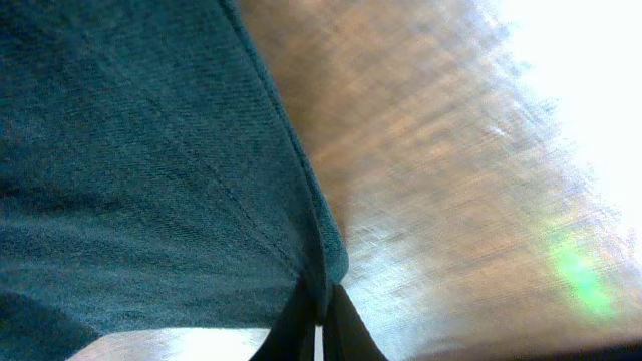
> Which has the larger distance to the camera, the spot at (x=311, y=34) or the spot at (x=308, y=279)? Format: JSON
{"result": "spot at (x=308, y=279)"}
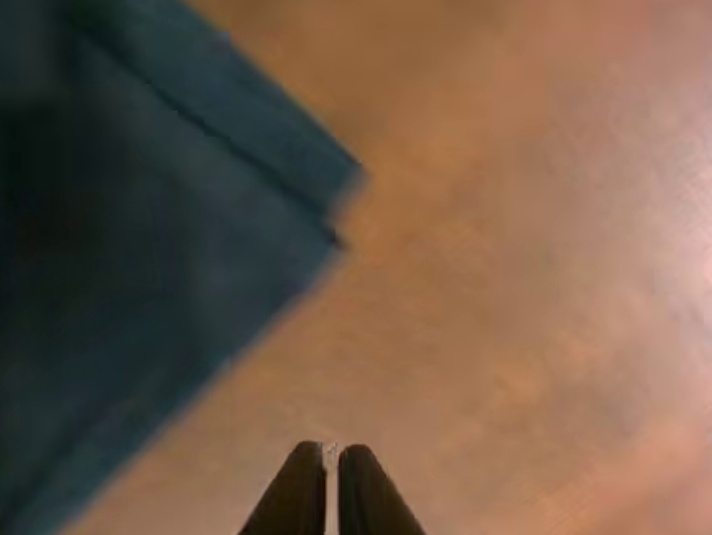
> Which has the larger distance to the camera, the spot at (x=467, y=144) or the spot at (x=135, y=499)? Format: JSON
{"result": "spot at (x=135, y=499)"}
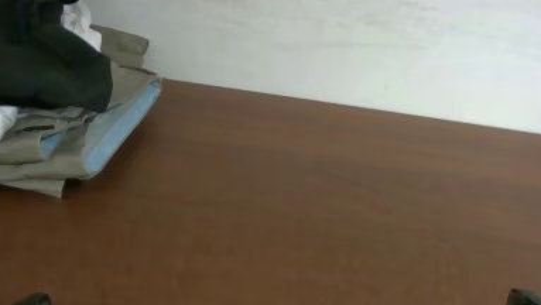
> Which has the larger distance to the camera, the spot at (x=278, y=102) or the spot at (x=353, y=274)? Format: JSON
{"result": "spot at (x=278, y=102)"}
